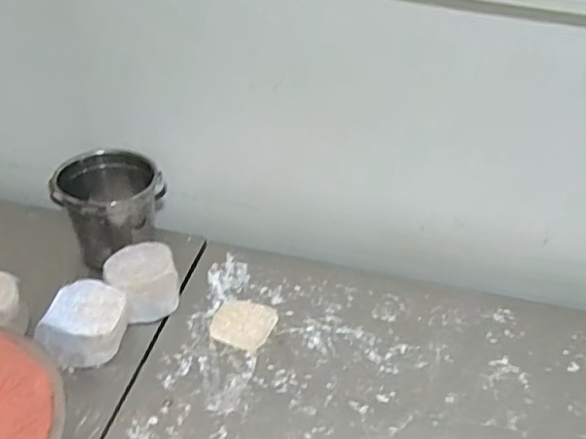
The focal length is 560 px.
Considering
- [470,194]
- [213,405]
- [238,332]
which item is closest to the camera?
[213,405]

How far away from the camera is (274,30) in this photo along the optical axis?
34.27 inches

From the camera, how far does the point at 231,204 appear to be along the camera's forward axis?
2.943ft

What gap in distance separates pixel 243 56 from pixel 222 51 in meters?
0.034

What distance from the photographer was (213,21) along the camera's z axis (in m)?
0.880

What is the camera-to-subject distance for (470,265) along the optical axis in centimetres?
84.0

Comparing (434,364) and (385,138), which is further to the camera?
(385,138)

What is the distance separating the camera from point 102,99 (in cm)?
92.6

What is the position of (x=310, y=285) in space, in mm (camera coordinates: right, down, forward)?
(26, 99, 830)

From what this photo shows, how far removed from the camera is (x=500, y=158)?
0.833 metres

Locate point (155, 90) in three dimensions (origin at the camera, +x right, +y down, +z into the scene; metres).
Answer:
(-0.220, -0.207, 0.913)

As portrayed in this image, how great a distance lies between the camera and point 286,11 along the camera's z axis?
2.842 ft

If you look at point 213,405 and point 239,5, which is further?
point 239,5

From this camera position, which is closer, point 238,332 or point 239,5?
point 238,332

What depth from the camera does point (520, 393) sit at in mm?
701

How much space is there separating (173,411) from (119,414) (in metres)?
0.059

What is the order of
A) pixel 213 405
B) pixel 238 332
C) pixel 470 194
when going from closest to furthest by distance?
pixel 213 405 < pixel 238 332 < pixel 470 194

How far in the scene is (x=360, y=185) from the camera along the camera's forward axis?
0.879 meters

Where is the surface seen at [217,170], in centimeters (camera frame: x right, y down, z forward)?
(-11.9, -7.9, 90.0)

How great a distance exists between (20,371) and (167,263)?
259mm

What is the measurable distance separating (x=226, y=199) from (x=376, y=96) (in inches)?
11.41

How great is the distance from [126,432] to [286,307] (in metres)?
0.264

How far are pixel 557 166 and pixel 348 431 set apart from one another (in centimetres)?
48.7
